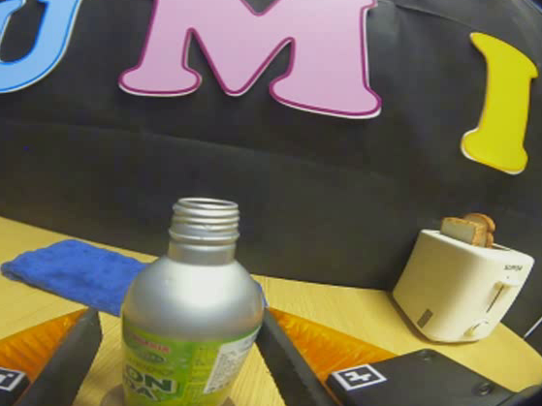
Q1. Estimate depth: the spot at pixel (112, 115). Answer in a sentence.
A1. Looking through the camera, the spot at pixel (112, 115) is about 42.8 centimetres away.

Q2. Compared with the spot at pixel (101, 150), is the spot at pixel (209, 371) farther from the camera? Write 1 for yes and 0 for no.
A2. 0

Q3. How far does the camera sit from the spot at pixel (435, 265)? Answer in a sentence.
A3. Looking through the camera, the spot at pixel (435, 265) is about 40.2 centimetres away.

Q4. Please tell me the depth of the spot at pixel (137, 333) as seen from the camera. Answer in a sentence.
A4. Judging by eye, the spot at pixel (137, 333) is 11.4 centimetres from the camera.

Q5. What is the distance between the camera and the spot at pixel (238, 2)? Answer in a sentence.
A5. In camera coordinates, the spot at pixel (238, 2) has a depth of 39.4 centimetres.

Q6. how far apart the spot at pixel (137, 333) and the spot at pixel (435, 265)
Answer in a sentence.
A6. The spot at pixel (435, 265) lies at a distance from the spot at pixel (137, 333) of about 41.3 centimetres.

